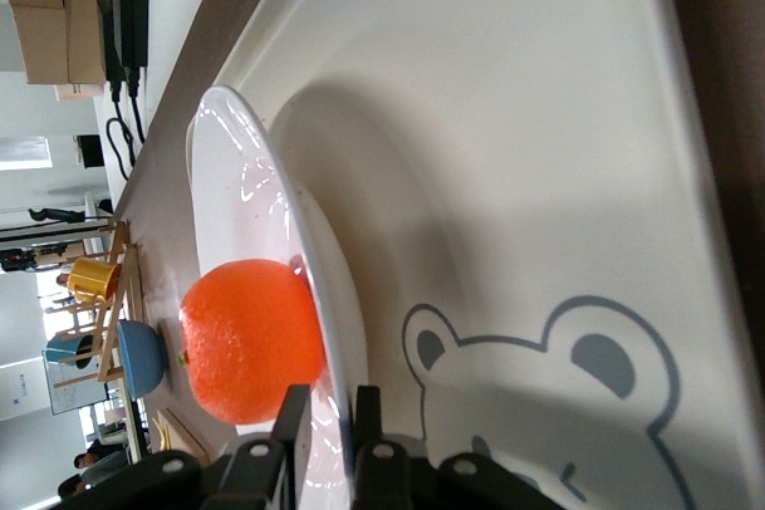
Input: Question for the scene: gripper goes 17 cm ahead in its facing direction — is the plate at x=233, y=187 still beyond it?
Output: No
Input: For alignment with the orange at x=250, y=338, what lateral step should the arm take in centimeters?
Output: Left 3.6 cm
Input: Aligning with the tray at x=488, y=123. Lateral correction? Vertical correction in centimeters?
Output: Right 4.7 cm, up 9.6 cm
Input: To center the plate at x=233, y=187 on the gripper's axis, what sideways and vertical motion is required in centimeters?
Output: Left 6.4 cm, up 7.5 cm
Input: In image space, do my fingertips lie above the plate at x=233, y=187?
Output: No
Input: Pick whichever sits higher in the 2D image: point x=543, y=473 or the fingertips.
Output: The fingertips
